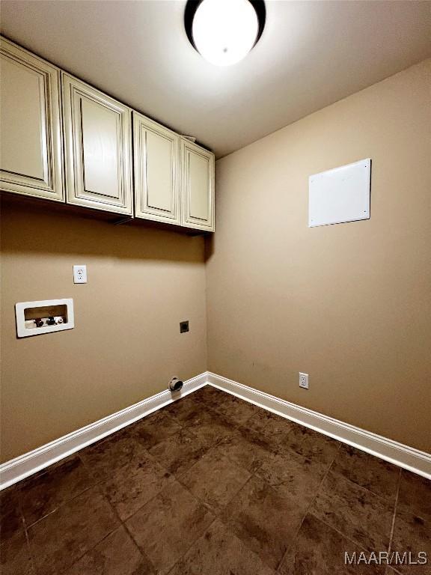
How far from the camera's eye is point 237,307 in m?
2.27

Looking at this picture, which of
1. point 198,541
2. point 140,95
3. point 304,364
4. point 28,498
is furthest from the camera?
point 304,364

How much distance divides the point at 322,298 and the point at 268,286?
1.54 feet

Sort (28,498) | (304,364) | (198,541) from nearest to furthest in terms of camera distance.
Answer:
(198,541), (28,498), (304,364)

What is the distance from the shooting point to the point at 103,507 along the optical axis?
3.86ft

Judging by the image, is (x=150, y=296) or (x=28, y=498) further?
(x=150, y=296)

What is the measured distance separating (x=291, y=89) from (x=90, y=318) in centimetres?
212

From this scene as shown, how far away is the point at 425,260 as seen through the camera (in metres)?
1.33

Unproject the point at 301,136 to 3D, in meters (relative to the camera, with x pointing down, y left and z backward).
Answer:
(-1.19, -0.68, -1.77)

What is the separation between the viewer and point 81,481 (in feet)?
4.38

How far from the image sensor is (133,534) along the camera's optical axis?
1054 mm

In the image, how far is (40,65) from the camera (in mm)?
1215

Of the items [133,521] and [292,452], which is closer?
[133,521]

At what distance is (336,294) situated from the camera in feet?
5.45

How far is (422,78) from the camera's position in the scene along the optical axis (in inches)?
50.9

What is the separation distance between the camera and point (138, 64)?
1310mm

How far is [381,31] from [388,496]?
2.43 meters

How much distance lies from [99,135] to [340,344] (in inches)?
86.3

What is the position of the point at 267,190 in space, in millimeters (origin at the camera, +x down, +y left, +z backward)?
(-859, -461, -1985)

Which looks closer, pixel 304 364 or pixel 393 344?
pixel 393 344

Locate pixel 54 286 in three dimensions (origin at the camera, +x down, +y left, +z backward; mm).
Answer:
(-8, 1085, -1508)

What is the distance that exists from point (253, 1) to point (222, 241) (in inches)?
61.7

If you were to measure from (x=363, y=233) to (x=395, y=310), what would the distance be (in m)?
0.54
